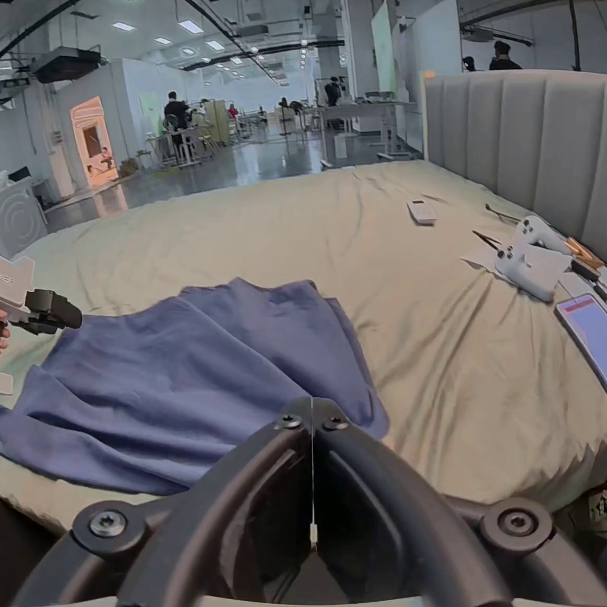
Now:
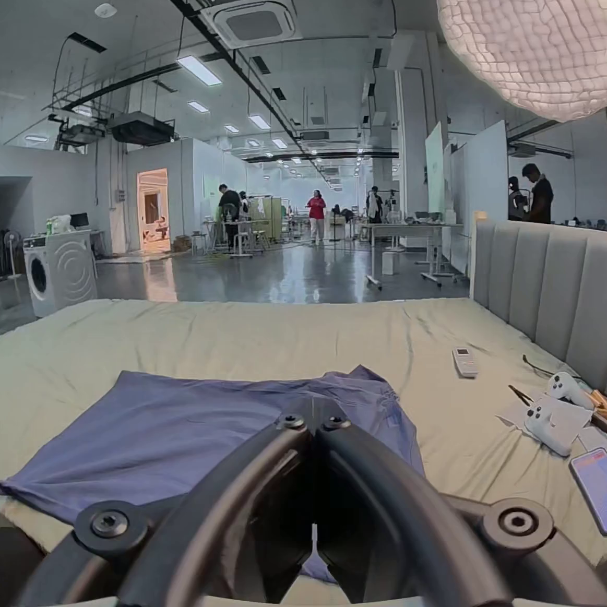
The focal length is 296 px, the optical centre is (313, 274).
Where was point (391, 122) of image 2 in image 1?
[334, 9]
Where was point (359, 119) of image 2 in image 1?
[300, 10]
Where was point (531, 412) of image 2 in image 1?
[501, 253]
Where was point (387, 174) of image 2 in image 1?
[335, 63]
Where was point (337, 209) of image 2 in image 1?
[284, 102]
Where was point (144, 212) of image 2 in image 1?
[85, 147]
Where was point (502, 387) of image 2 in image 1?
[465, 232]
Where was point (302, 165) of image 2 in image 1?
[244, 65]
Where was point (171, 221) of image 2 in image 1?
[114, 148]
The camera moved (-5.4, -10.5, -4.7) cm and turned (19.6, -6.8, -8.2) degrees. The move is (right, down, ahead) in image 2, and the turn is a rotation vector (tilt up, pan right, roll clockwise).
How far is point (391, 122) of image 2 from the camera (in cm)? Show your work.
Same point in image 1: (334, 9)
Lens distortion: too large to triangulate
Estimated depth ≈ 685.7 cm
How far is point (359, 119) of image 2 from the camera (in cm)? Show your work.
Same point in image 1: (300, 10)
Lens distortion: too large to triangulate
Estimated depth ≈ 740.1 cm
